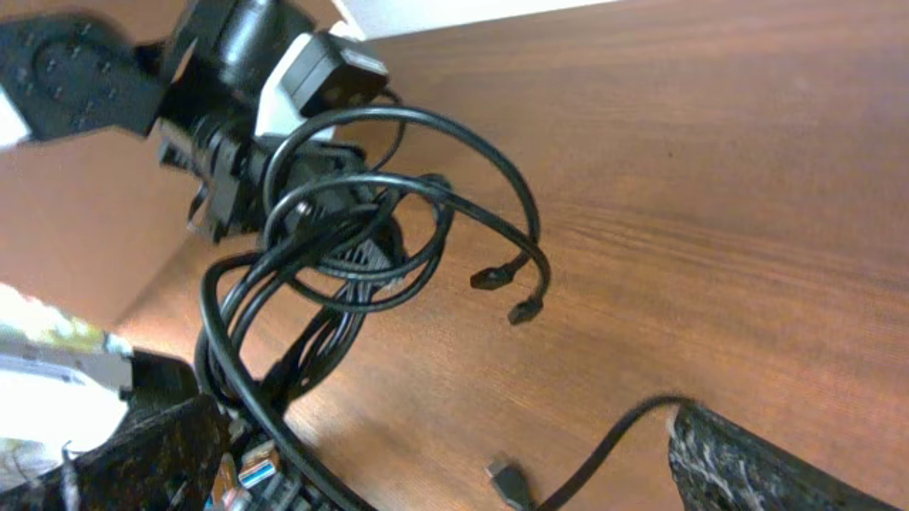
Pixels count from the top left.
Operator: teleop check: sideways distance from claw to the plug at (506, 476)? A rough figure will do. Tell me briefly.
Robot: Estimate: 41 mm right.
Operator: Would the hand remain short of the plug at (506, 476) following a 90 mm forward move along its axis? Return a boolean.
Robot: True
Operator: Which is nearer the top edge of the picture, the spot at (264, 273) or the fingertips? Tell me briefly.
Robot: The spot at (264, 273) is closer to the top edge than the fingertips.
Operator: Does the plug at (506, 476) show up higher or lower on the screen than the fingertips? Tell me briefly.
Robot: The plug at (506, 476) is lower in the photo.
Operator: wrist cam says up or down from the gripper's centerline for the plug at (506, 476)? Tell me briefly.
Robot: Down, toward the plug at (506, 476).
